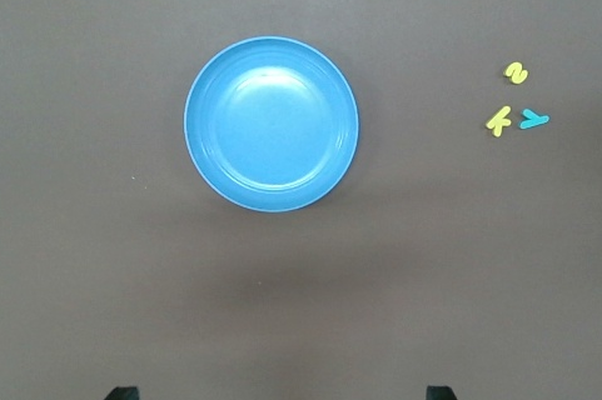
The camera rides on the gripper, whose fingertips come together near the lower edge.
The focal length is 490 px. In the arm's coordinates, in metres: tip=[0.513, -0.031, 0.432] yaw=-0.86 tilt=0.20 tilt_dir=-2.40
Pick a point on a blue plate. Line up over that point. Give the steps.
Blue plate: at (273, 125)
Spot straight below the gripper: (303, 163)
Error right in the image ≈ -0.035 m
Error up in the image ≈ 0.044 m
Image right, in the arm's axes = (cos(yaw), sin(yaw)) = (cos(-0.86), sin(-0.86)) = (0.652, -0.758)
Image up, in the arm's axes = (-sin(yaw), cos(yaw)) = (0.758, 0.652)
Move = error right × image right + error up × image up = -0.035 × (0.652, -0.758) + 0.044 × (0.758, 0.652) = (0.011, 0.055) m
Target = tip + move = (0.513, -0.031) + (0.011, 0.055) = (0.524, 0.024) m
Distance to move = √(0.011² + 0.055²) = 0.056 m
Already lined up (within 0.02 m)? 0.056 ≥ 0.02, so no
